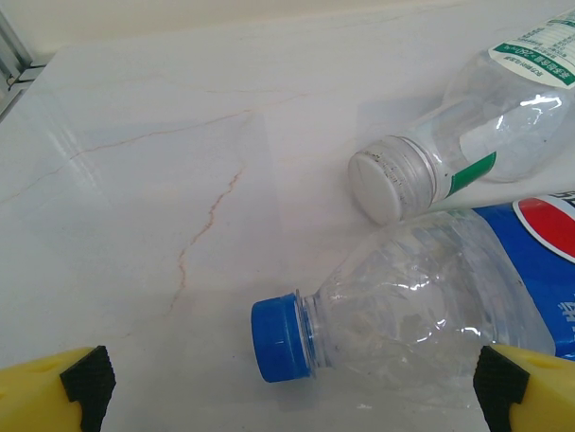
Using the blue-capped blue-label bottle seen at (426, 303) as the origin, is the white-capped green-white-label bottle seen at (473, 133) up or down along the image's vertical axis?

up

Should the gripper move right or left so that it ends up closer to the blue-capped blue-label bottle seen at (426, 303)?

right

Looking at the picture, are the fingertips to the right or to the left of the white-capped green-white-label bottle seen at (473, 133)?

left

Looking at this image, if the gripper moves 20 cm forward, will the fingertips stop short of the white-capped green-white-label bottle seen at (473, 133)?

Nope

